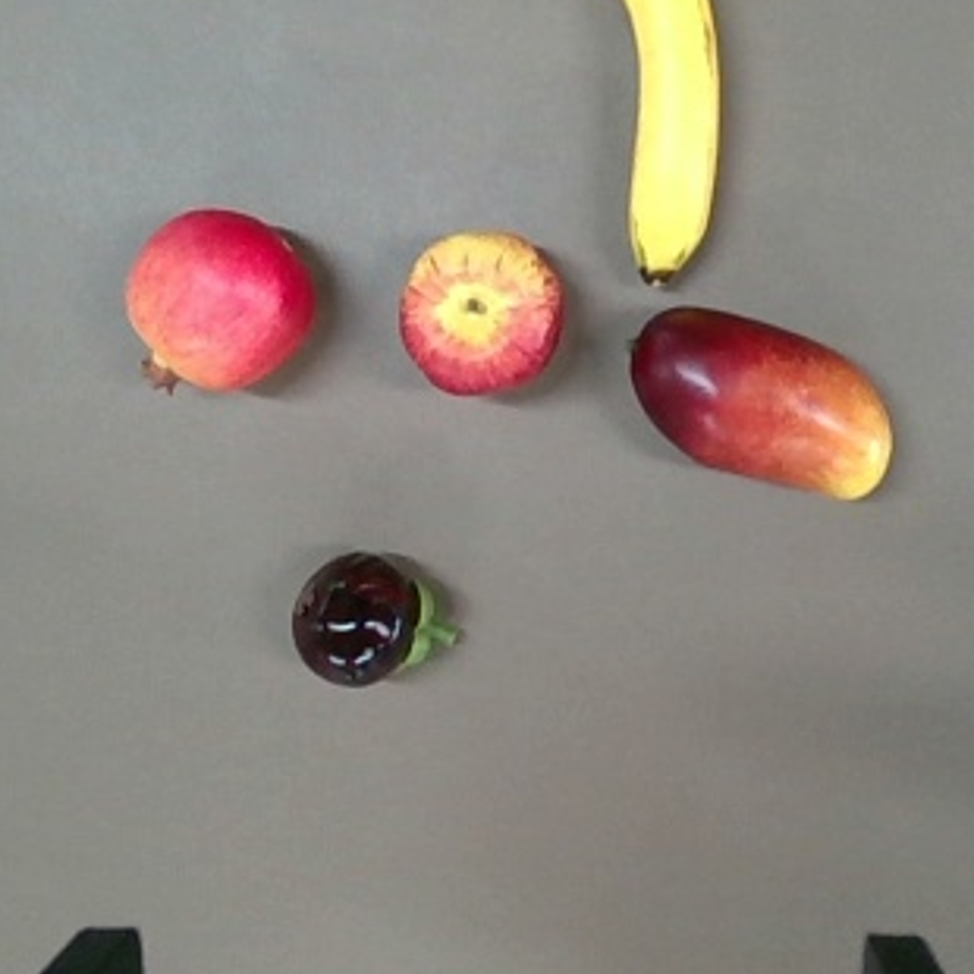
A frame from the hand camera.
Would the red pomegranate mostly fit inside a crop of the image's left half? Yes
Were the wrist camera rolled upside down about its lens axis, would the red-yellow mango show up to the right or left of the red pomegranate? Left
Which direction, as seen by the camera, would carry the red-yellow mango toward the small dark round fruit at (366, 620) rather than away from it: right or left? Left
